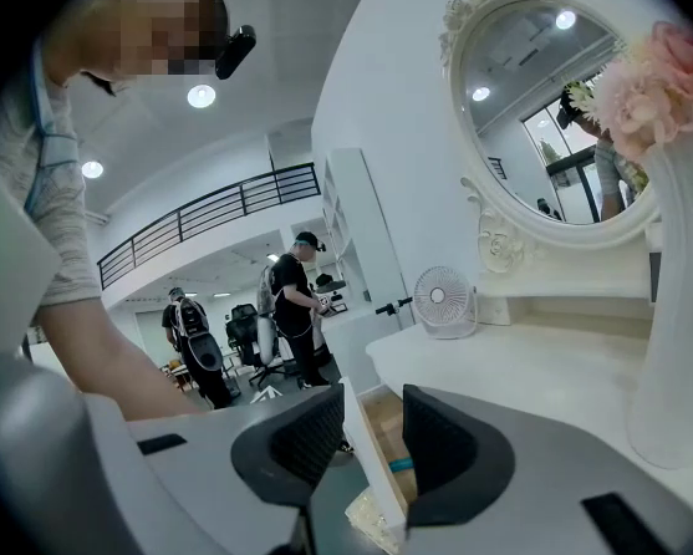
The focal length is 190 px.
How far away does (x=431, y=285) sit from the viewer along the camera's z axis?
43.7 centimetres

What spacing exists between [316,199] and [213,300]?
3.85 m

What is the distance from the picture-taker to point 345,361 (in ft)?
3.75

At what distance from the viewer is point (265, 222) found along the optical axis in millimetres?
3348

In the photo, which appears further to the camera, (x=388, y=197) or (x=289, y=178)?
(x=289, y=178)

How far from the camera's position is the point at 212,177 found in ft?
11.31

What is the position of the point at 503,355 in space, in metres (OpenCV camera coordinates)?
(0.286, 0.141, 0.258)

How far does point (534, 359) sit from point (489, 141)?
1.804 ft

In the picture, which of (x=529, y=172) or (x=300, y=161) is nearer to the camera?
(x=529, y=172)

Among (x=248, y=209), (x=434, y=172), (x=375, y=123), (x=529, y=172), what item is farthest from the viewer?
(x=248, y=209)

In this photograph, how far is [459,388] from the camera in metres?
0.23

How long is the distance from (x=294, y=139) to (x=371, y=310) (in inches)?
172.17

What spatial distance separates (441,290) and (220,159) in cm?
506.1

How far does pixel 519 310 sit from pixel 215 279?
5351 millimetres

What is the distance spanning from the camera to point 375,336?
1160 mm

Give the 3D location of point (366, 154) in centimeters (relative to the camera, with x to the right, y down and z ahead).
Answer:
(11.7, -82.8, 115.3)

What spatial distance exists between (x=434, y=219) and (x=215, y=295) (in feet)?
18.20

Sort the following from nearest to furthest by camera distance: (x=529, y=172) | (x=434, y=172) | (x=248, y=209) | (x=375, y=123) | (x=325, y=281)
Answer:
(x=529, y=172)
(x=434, y=172)
(x=375, y=123)
(x=325, y=281)
(x=248, y=209)

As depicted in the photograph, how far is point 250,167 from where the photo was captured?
11.652ft

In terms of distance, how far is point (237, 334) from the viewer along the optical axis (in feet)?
7.56

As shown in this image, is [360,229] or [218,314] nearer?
[360,229]

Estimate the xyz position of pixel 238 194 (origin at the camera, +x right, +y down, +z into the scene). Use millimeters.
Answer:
(-2153, -1643, 3395)

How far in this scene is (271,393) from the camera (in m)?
0.26
